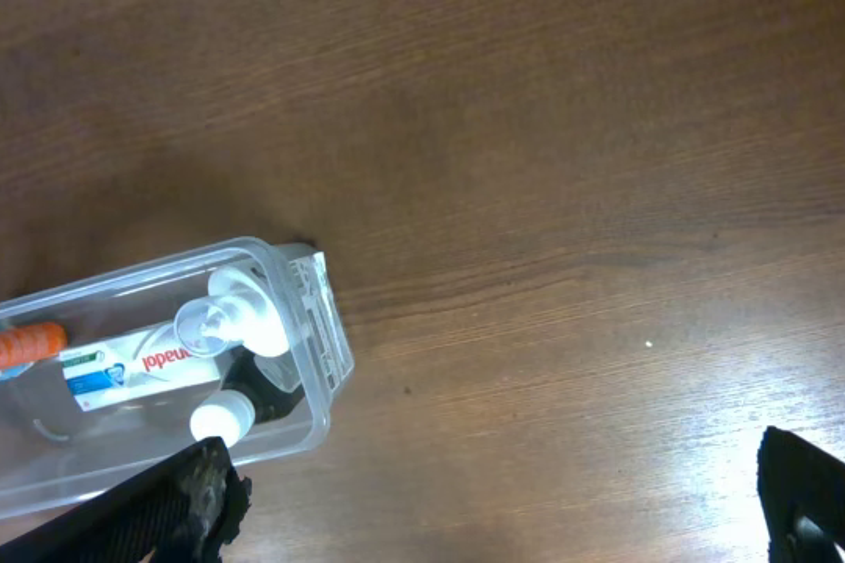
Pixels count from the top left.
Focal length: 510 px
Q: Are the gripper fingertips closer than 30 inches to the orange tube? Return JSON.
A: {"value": true}
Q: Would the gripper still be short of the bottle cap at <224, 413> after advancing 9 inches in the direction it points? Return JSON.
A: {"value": false}
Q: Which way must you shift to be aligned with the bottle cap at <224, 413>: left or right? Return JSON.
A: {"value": "left"}
